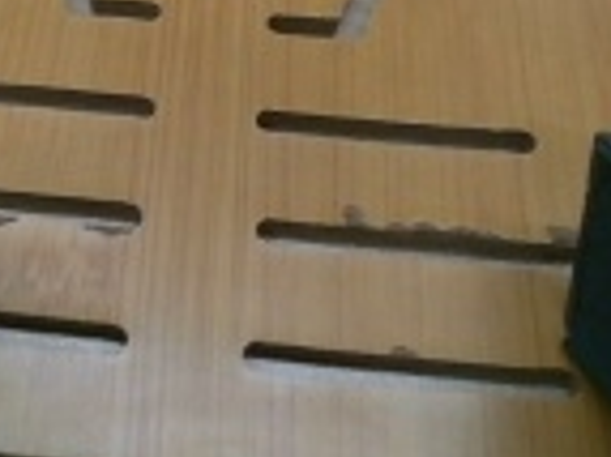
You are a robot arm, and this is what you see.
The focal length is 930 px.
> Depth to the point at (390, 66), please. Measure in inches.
Somewhere near 4.3 inches.
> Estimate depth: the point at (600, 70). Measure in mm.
It's about 113 millimeters away.
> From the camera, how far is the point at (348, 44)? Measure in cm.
Close to 11.1 centimeters.
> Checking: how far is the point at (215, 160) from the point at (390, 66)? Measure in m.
Around 0.024 meters, point to point.
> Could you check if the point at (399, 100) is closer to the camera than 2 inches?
No
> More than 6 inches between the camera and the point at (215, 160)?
No
